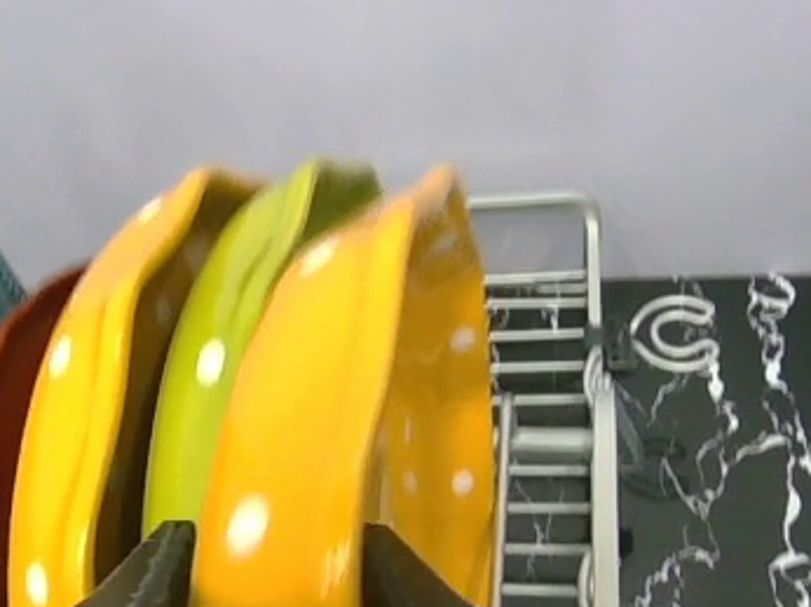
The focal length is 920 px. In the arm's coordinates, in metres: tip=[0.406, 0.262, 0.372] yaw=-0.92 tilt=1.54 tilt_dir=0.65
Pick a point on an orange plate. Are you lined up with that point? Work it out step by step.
Orange plate: at (359, 418)
Where the gripper would land if lowered straight down: (272, 546)
Error right in the image: about 0.021 m
Error up in the image: about 0.001 m
Image right, in the arm's axes = (cos(yaw), sin(yaw)) = (cos(-0.92), sin(-0.92)) = (0.606, -0.796)
Image up, in the arm's axes = (-sin(yaw), cos(yaw)) = (0.796, 0.606)
Move = error right * image right + error up * image up = 0.021 * (0.606, -0.796) + 0.001 * (0.796, 0.606) = (0.014, -0.016) m
Target = tip + move = (0.406, 0.262) + (0.014, -0.016) = (0.420, 0.246) m
Distance to move = sqrt(0.014^2 + (-0.016)^2) = 0.021 m
Lined up (within 0.02 m)? 0.021 >= 0.02, so no
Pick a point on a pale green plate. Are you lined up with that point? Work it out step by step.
Pale green plate: at (324, 193)
Where the gripper would land if lowered straight down: (272, 546)
Error right in the image: about 0.013 m
Error up in the image: about 0.085 m
Image right, in the arm's axes = (cos(yaw), sin(yaw)) = (cos(-0.92), sin(-0.92)) = (0.606, -0.796)
Image up, in the arm's axes = (-sin(yaw), cos(yaw)) = (0.796, 0.606)
Move = error right * image right + error up * image up = 0.013 * (0.606, -0.796) + 0.085 * (0.796, 0.606) = (0.076, 0.041) m
Target = tip + move = (0.406, 0.262) + (0.076, 0.041) = (0.482, 0.303) m
Distance to move = sqrt(0.076^2 + 0.041^2) = 0.086 m
Lined up (within 0.02 m)? 0.086 >= 0.02, so no
